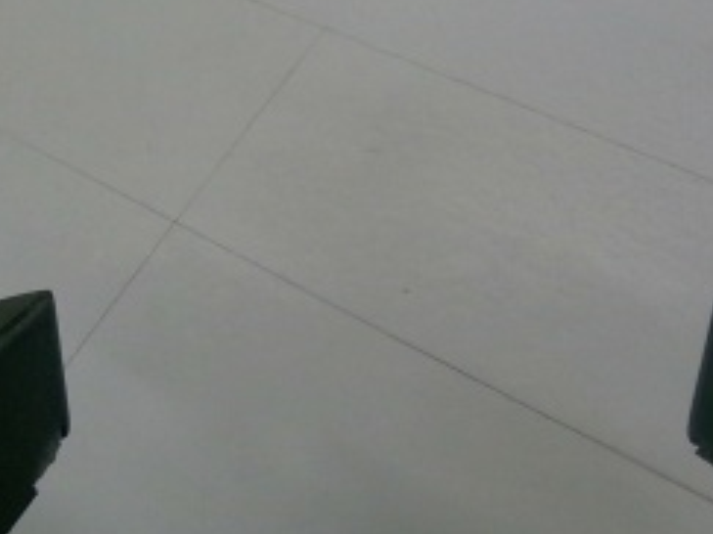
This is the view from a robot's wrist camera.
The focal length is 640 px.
The z-distance from the camera to the spot at pixel [450, 509] is 16 cm.
The spot at pixel [526, 95] sits 22 cm from the camera.
From the viewpoint of this photo, the spot at pixel [104, 142] is 21 cm away.
The distance separating the spot at pixel [104, 142] and the spot at pixel [582, 303] is roughly 16 cm.
Going straight from the spot at pixel [462, 441] to the spot at pixel [142, 259] covers 11 cm.
Looking through the camera, the spot at pixel [582, 303] is about 19 cm away.
Seen from the camera, the spot at pixel [462, 441] lies at a depth of 17 cm.
